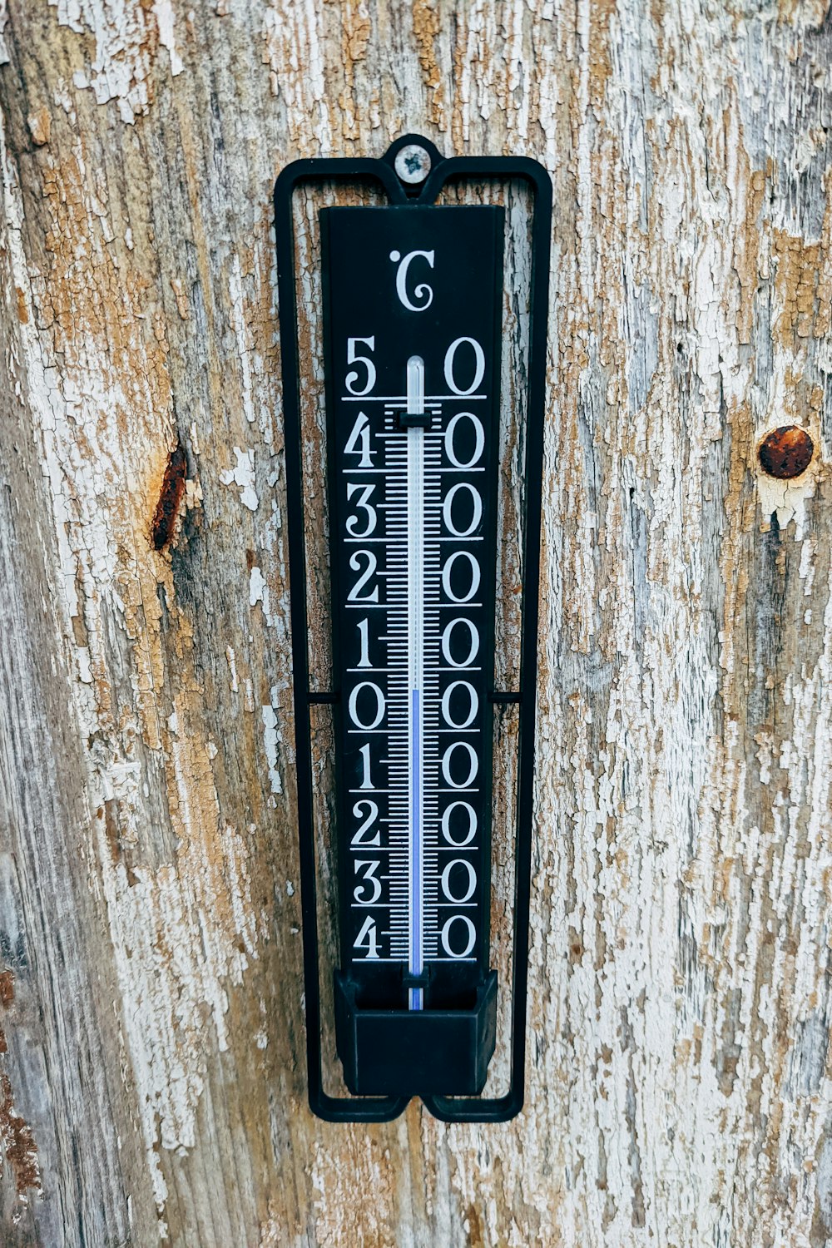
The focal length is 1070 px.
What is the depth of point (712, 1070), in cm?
24.0
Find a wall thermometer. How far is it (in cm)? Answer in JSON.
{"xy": [417, 631], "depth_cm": 21.5}
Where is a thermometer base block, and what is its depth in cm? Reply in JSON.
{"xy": [415, 1045], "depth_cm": 22.3}
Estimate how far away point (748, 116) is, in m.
0.209
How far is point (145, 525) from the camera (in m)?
0.225
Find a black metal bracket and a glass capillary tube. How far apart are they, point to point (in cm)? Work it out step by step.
Black metal bracket: pixel (529, 591), depth ≈ 22.0 cm
Glass capillary tube: pixel (417, 671), depth ≈ 21.6 cm
Difference across the image ≈ 2.8 cm
Depth difference = 22.0 − 21.6 = 0.4 cm
Total distance = √(difference across the image² + depth difference²) = √(2.8² + 0.4²) = 2.8 cm
